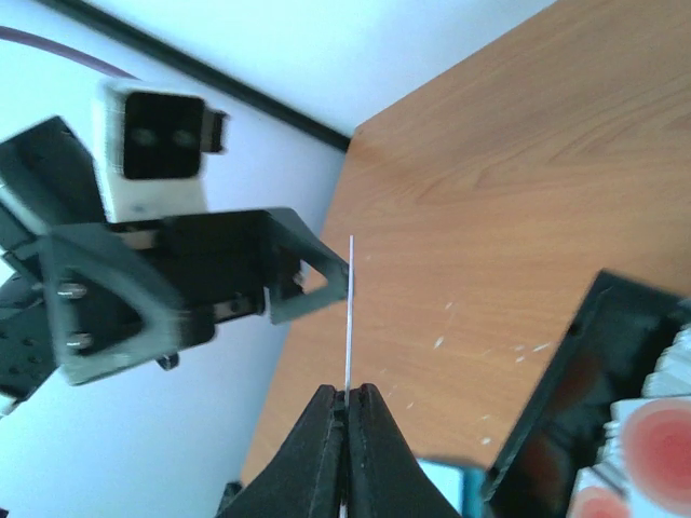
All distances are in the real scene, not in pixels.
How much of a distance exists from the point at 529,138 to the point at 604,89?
0.245 feet

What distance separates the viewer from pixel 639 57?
0.33 m

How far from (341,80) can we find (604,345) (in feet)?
2.08

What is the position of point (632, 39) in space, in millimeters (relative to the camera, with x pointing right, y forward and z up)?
(238, 347, 181)

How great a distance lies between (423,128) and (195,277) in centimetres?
47.9

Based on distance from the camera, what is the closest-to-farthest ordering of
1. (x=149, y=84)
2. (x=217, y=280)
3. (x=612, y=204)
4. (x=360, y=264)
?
(x=149, y=84), (x=217, y=280), (x=612, y=204), (x=360, y=264)

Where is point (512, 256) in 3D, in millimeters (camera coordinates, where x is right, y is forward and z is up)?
(150, 379, 1)

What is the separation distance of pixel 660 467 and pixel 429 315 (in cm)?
25.6

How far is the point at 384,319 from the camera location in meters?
0.53

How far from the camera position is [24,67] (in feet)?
2.25

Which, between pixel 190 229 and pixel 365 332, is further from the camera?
pixel 365 332

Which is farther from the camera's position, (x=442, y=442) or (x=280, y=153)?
(x=280, y=153)

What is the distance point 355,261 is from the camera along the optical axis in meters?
0.65

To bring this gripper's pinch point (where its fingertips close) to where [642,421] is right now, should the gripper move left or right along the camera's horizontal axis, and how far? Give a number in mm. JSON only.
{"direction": "right", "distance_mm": 157}

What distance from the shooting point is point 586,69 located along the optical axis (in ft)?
1.24

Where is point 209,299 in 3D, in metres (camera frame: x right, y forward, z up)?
(-0.070, 0.219, -0.022)

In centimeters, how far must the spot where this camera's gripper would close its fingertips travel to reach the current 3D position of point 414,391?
35.8

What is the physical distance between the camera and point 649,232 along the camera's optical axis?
28.0 centimetres

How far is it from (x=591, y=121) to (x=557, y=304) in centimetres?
16.1

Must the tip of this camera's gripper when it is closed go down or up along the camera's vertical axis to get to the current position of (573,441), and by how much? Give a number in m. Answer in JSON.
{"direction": "down", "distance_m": 0.070}

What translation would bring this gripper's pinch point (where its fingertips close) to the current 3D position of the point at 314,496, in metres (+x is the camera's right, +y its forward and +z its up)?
(-0.005, -0.044, 0.003)

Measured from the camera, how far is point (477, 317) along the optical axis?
39.0 cm

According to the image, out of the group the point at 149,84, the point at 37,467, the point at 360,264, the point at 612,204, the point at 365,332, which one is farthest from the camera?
the point at 37,467

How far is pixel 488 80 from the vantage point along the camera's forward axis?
510 millimetres

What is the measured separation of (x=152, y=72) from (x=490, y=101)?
612 mm

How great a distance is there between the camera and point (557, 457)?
0.23 m

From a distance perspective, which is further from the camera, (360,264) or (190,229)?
(360,264)
